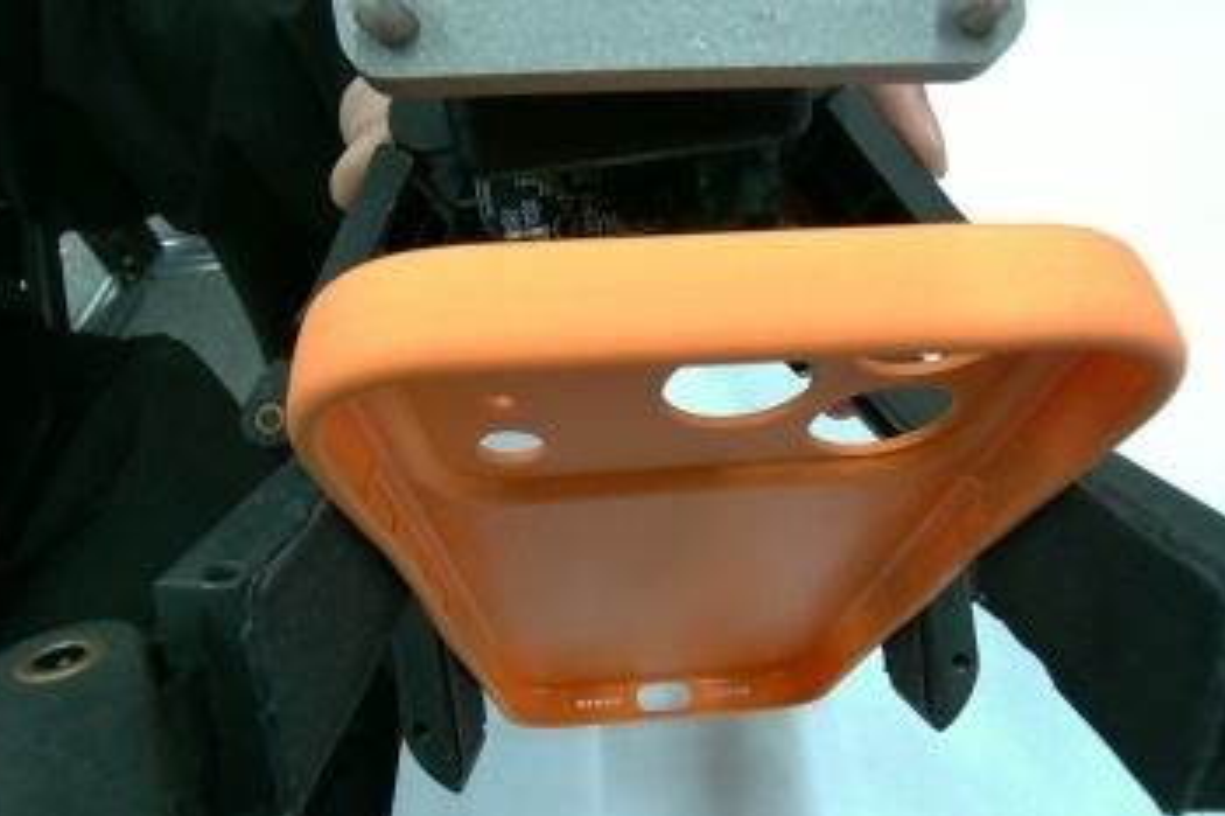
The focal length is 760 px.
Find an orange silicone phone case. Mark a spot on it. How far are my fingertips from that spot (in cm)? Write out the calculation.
Where the fingertips would meet: pixel (688, 463), depth ~ 11.2 cm
Orange silicone phone case: pixel (663, 562), depth ~ 9.6 cm
Forward = object depth - fingertip depth = 9.6 - 11.2 = -1.6 cm
Right of the fingertips ~ -0.4 cm
Down from the fingertips ~ 1.1 cm
Total distance = sqrt(forward**2 + right**2 + down**2) = sqrt((-1.6)**2 + (-0.4)**2 + 1.1**2) = 2.0 cm
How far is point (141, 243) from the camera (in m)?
1.392
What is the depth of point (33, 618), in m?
0.232
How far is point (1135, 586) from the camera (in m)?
0.070
